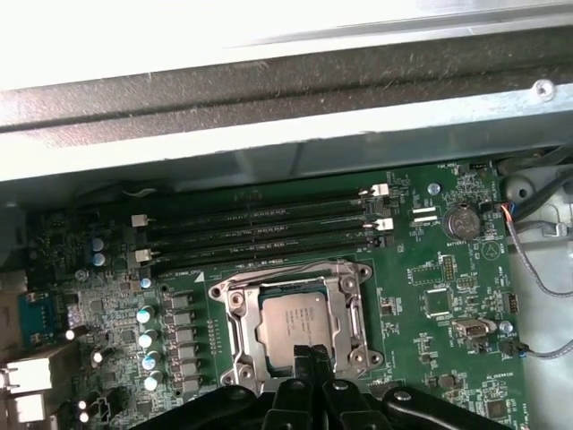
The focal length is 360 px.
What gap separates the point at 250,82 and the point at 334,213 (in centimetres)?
15.5

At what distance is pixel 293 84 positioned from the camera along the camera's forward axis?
7.5 centimetres

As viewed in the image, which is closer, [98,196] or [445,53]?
[445,53]

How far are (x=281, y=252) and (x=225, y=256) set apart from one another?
35mm

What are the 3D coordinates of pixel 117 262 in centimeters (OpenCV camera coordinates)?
(-10.6, 2.7, 22.0)

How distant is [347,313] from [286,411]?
0.133 meters

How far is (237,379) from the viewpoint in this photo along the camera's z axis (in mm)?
217

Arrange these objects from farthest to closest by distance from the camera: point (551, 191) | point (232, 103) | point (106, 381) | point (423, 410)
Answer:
point (551, 191)
point (106, 381)
point (423, 410)
point (232, 103)

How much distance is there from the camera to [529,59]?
0.077 metres

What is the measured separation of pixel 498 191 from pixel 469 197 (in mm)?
20

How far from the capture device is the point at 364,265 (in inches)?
8.83

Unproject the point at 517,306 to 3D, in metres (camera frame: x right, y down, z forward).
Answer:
(0.147, 0.056, 0.223)

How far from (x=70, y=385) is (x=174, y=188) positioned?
0.138m

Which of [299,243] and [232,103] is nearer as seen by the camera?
[232,103]

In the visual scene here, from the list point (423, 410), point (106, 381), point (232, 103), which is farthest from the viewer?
point (106, 381)

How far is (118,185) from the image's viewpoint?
186 millimetres

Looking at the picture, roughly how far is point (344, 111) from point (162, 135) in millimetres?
39

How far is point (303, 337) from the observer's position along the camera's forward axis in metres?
0.216

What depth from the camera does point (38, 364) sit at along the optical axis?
0.190 metres

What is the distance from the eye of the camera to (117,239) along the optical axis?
0.725ft

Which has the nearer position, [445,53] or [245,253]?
[445,53]

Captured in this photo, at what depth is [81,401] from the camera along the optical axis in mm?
207

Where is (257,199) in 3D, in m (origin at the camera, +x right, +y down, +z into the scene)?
(-0.019, -0.013, 0.224)
